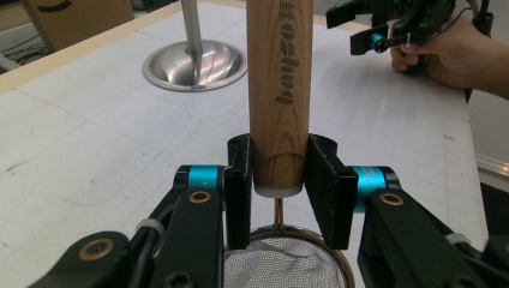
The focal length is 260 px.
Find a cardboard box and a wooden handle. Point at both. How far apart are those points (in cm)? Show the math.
Cardboard box: pixel (70, 21), depth ≈ 150.2 cm
Wooden handle: pixel (280, 18), depth ≈ 7.9 cm
Gap across the image ≈ 127.6 cm
Depth gap = 150.2 - 7.9 = 142.3 cm
Straight-line distance = √(gap across the image² + depth gap²) = √(127.6² + 142.3²) = 191.1 cm
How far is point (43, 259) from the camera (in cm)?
17.8
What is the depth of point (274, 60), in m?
0.08
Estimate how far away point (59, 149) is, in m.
0.25
